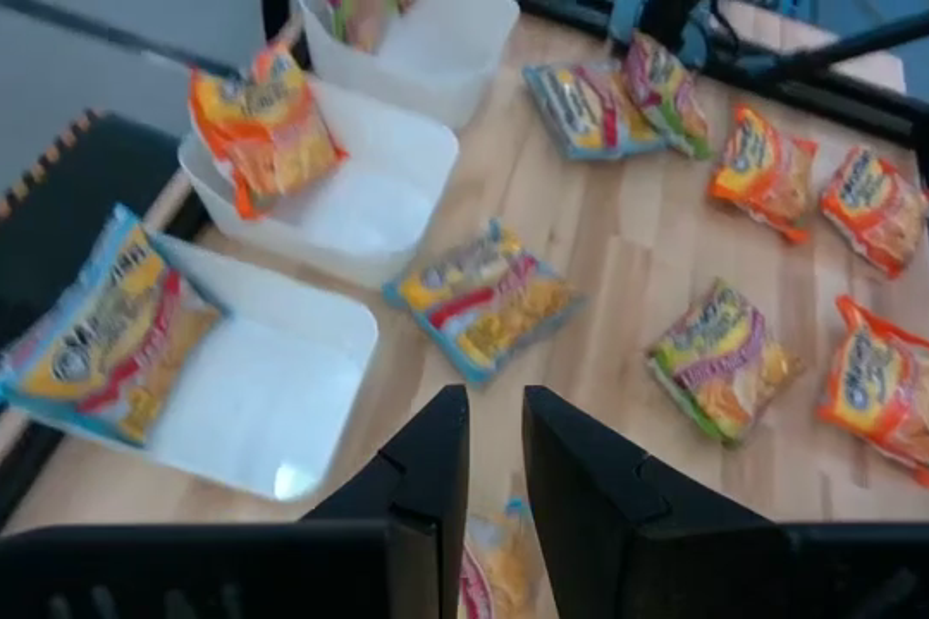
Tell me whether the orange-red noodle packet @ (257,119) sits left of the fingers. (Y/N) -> Y
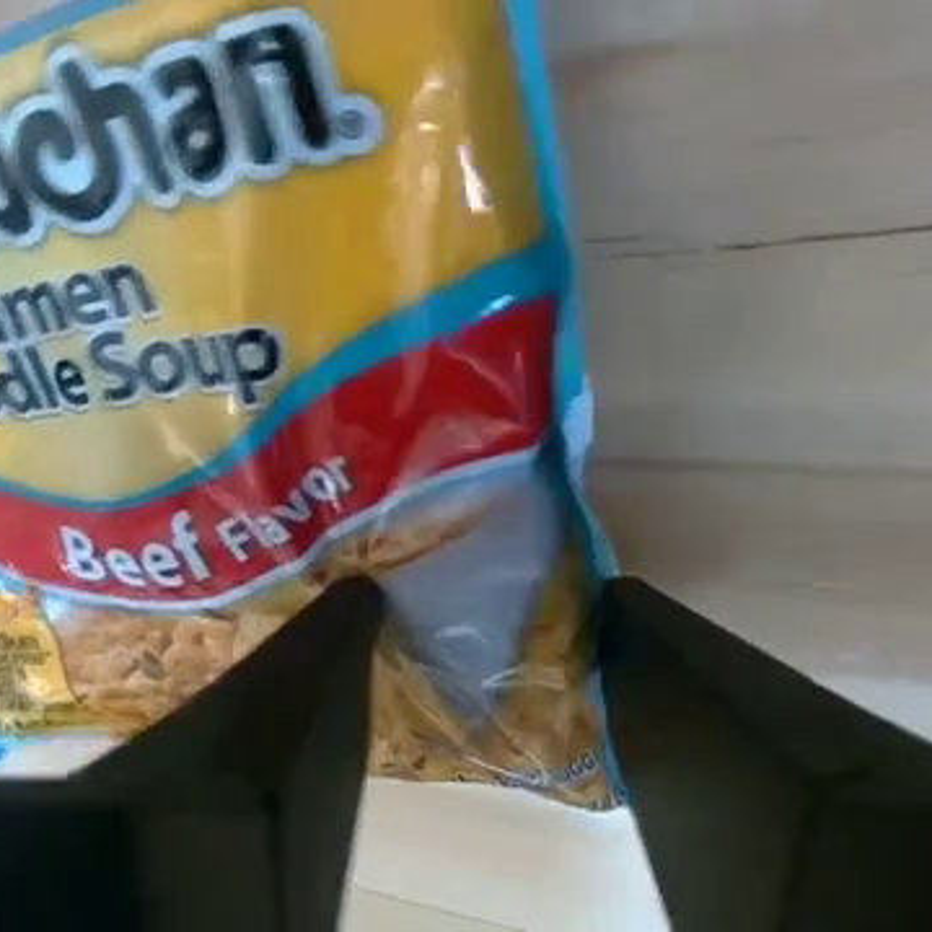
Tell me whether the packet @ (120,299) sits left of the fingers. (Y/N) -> Y
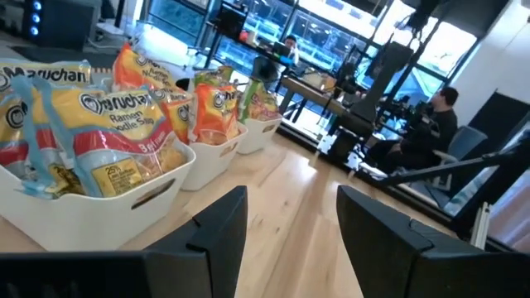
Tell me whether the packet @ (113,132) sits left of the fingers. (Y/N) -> Y
